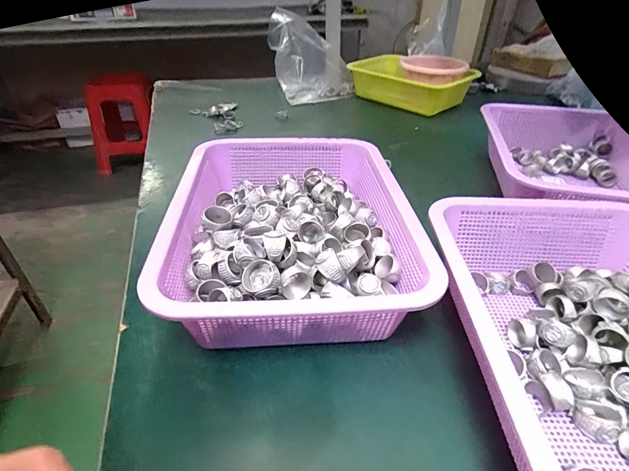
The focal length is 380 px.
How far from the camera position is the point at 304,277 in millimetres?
307

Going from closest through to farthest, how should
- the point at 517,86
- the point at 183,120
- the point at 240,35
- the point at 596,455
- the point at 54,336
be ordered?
the point at 596,455
the point at 183,120
the point at 517,86
the point at 54,336
the point at 240,35

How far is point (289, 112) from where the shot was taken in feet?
2.62

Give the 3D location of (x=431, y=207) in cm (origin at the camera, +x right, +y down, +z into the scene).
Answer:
(11.3, -2.7, 36.3)

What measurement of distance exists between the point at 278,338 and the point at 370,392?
0.273 feet

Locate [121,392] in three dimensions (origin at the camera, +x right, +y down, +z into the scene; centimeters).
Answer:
(-14.7, 12.0, 28.7)

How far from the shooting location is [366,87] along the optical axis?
92.5 centimetres

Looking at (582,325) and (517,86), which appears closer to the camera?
(582,325)

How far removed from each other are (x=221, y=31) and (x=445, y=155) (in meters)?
0.98

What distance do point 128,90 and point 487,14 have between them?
6.746 feet

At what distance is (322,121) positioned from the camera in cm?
84.6

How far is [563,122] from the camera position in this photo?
60.7cm

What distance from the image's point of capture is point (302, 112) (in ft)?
2.75

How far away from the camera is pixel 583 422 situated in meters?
0.26

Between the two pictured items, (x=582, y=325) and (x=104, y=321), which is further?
(x=104, y=321)

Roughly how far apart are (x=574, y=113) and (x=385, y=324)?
538 mm

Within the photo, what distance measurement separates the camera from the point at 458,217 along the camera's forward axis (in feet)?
1.23

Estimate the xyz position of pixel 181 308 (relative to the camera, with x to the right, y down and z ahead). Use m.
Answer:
(-0.088, 0.049, 0.251)

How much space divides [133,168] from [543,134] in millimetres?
1614

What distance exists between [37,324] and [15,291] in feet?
0.49

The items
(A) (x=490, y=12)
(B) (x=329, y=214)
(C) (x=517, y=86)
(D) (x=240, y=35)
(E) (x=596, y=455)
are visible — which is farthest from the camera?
(A) (x=490, y=12)

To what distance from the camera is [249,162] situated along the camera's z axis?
0.49 m
